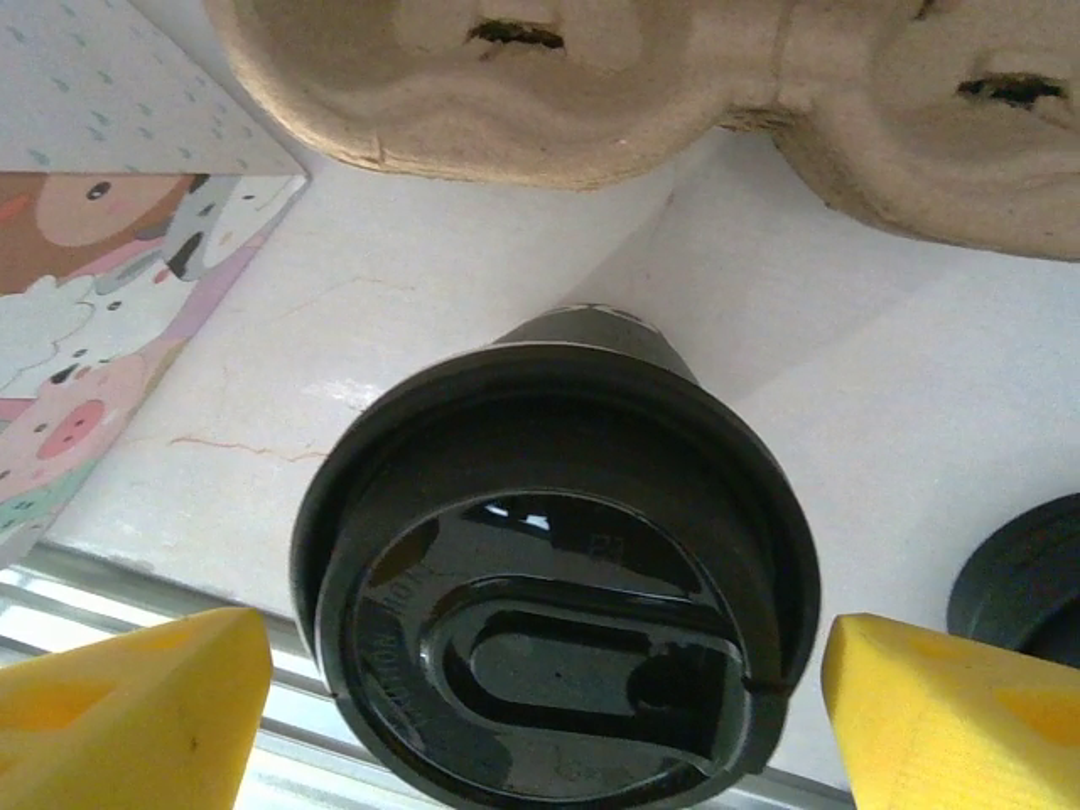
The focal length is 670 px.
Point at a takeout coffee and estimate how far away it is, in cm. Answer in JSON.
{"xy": [556, 608], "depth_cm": 9.5}
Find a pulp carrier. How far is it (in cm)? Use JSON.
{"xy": [674, 83], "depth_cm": 11.8}
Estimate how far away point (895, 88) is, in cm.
14.2
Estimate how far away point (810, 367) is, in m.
0.206
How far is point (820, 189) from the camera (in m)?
0.140
